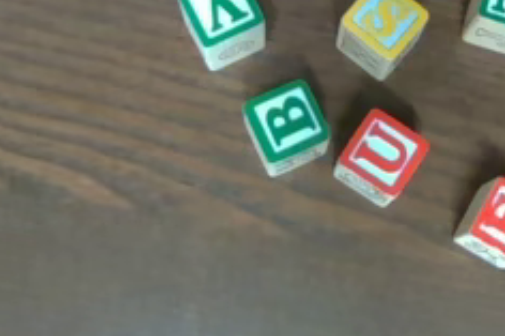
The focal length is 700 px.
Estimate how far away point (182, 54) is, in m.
0.334
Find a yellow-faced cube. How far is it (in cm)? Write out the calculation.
Location: (384, 20)
Edge pixels: (354, 7), (409, 50)
Apparent size = sqrt((409 - 354)**2 + (50 - 7)**2) = 70 px
Real size ~ 3.2 cm
Distance = focal length * real size / apparent size = 700 * 3.2 / 70 = 32.0 cm
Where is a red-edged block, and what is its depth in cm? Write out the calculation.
Location: (384, 155)
Edge pixels: (359, 191), (403, 125)
Apparent size = sqrt((403 - 359)**2 + (191 - 125)**2) = 79 px
Real size ~ 3.4 cm
Distance = focal length * real size / apparent size = 700 * 3.4 / 79 = 30.1 cm
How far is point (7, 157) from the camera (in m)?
0.322
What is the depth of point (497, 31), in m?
0.322
